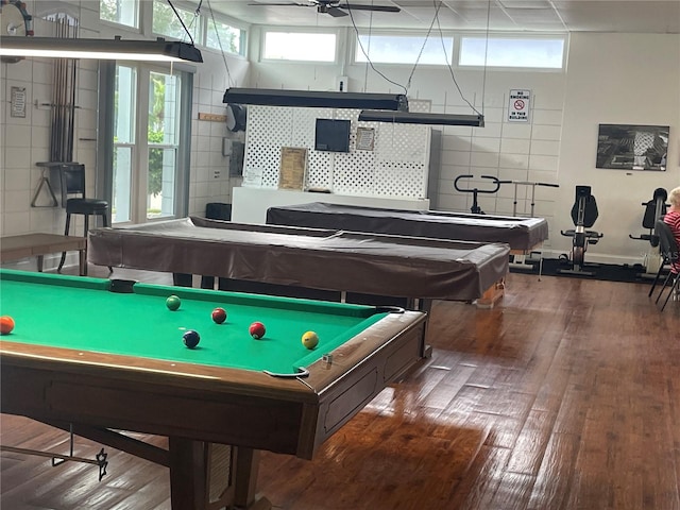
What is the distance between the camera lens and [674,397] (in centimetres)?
500

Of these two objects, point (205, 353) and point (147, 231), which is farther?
point (147, 231)

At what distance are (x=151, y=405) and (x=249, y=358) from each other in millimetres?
380

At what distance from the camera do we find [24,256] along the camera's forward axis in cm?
691

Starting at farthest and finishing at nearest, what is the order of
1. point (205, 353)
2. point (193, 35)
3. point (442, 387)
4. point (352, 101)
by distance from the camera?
point (193, 35) → point (352, 101) → point (442, 387) → point (205, 353)

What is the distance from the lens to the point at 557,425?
436 centimetres

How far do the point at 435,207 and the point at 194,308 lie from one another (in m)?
8.18

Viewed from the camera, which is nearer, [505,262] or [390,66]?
[505,262]

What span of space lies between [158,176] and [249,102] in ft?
11.7

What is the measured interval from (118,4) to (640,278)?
6.49 metres

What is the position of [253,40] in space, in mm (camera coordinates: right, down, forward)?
(-1175, -2906, 11789)

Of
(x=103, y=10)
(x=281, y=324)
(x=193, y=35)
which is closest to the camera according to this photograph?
(x=281, y=324)

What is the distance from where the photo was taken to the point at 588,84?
34.9 feet

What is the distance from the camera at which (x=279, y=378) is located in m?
2.26

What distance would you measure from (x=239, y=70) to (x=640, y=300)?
6.02 metres

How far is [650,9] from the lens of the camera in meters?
8.68

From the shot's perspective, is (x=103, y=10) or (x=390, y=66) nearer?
(x=103, y=10)

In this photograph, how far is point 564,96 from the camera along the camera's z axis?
10.7 meters

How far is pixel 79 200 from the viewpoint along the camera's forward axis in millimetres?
7863

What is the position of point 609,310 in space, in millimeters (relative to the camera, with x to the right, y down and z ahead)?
(2443, 506, 7879)

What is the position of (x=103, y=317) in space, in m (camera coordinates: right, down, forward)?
(-0.85, 0.22, 3.14)

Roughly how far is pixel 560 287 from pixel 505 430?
5.19m

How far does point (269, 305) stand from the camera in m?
3.46
